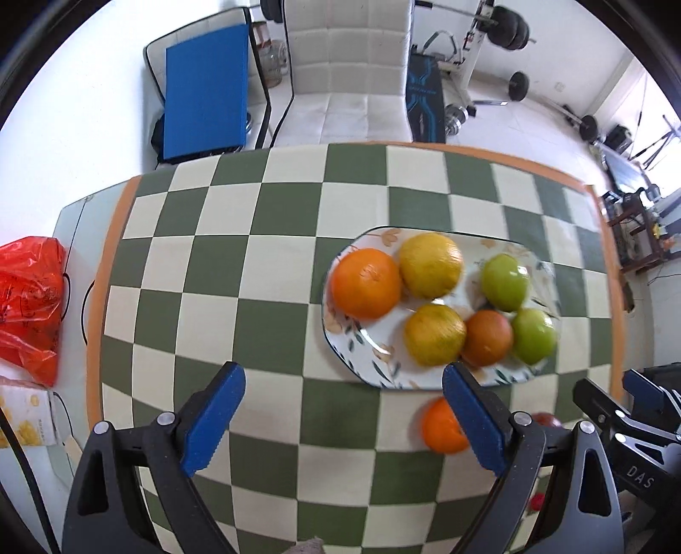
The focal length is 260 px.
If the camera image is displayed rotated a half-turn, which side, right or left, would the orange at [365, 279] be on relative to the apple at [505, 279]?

Right.

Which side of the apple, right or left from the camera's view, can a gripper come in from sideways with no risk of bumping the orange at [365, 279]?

Right.

